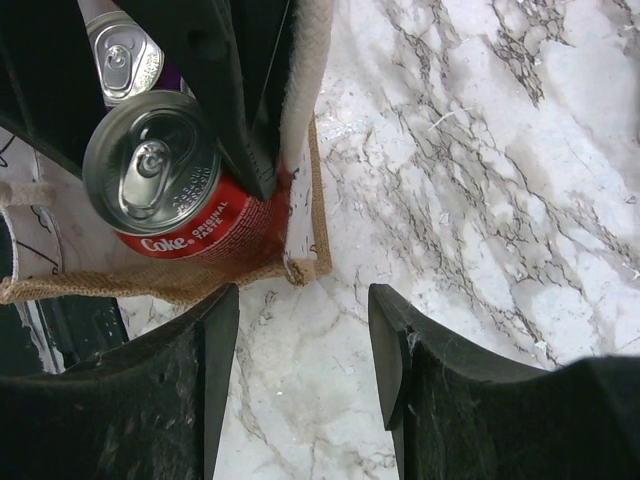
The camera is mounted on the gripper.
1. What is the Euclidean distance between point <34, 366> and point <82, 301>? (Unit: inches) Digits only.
2.6
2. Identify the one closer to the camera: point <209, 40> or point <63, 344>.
point <209, 40>
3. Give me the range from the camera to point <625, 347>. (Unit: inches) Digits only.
11.7
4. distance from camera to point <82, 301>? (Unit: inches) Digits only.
12.9
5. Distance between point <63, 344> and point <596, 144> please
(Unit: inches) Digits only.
18.2
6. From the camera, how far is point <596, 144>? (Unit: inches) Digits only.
12.1
